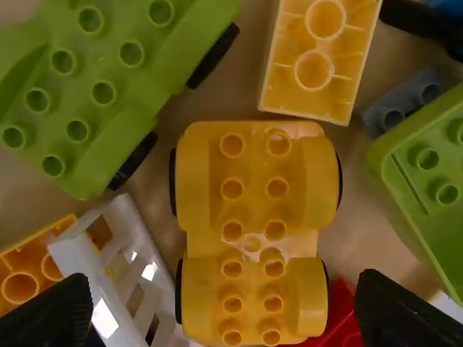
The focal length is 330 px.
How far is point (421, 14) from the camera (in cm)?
11.9
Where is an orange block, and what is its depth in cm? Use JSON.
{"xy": [12, 289], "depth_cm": 12.6}
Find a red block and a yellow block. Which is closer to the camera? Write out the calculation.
Red block: pixel (332, 339), depth: about 13.9 cm
Yellow block: pixel (323, 44), depth: about 11.2 cm
Depths: 11.2 < 13.9
Closer: yellow block
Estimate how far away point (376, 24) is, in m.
0.13
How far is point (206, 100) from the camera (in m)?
0.14
